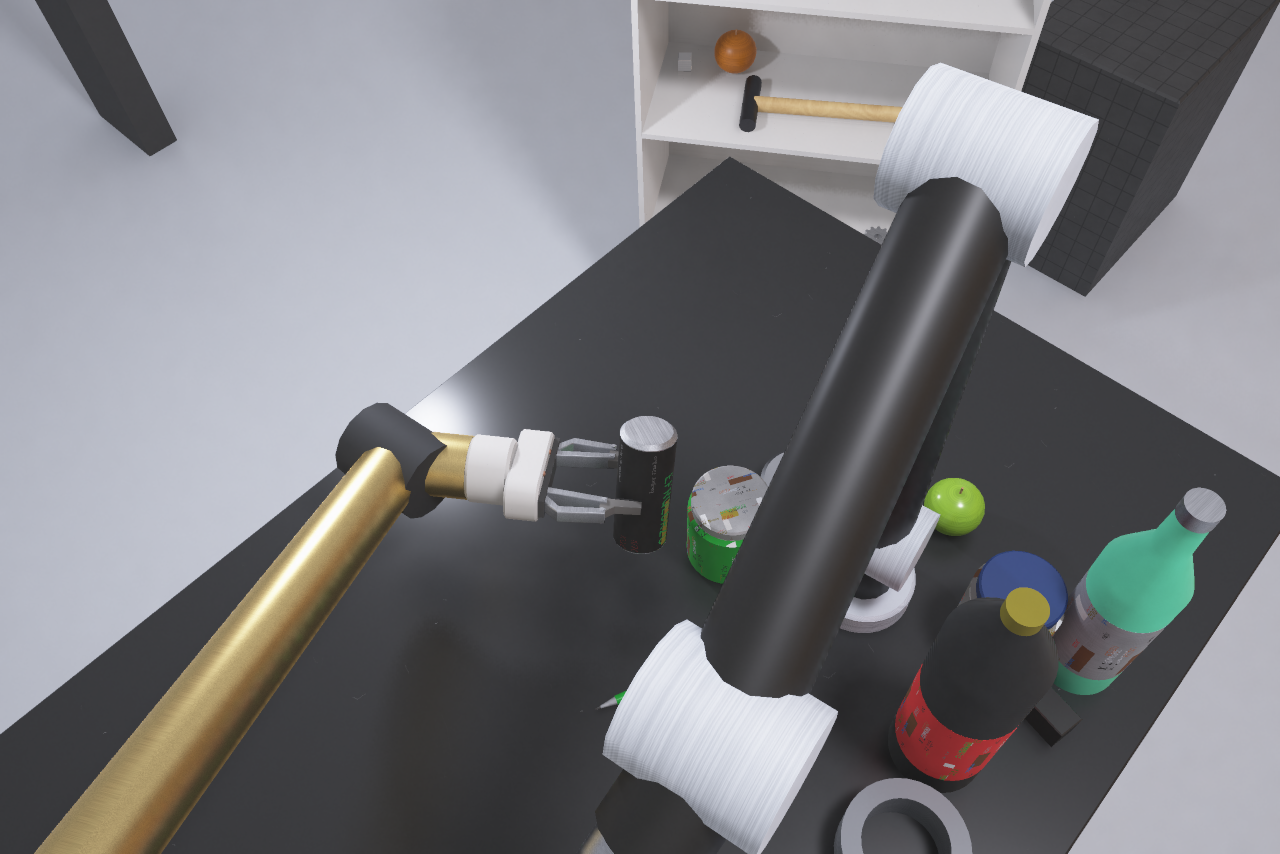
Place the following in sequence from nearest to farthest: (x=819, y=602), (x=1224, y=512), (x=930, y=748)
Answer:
(x=819, y=602), (x=1224, y=512), (x=930, y=748)

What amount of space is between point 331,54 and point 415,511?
2034mm

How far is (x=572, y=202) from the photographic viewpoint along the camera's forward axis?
2314mm

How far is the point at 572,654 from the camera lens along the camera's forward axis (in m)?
1.039

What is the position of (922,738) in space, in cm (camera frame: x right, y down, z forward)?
(24.0, 26.5, 88.0)

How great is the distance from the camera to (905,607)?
3.382ft

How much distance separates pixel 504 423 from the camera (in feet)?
3.937

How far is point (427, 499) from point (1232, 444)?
158.8 cm

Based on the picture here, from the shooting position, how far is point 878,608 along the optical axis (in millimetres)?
1020

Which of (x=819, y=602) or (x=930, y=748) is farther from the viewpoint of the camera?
(x=930, y=748)

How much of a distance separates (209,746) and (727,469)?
0.533 metres

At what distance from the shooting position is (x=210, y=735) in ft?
2.279

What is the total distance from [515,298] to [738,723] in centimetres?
174.9

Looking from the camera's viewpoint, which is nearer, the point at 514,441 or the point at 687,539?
the point at 514,441

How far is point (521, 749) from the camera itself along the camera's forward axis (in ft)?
3.237

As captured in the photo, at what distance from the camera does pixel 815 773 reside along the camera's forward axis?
3.171 ft

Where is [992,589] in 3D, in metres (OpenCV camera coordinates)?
(0.317, 0.146, 0.933)
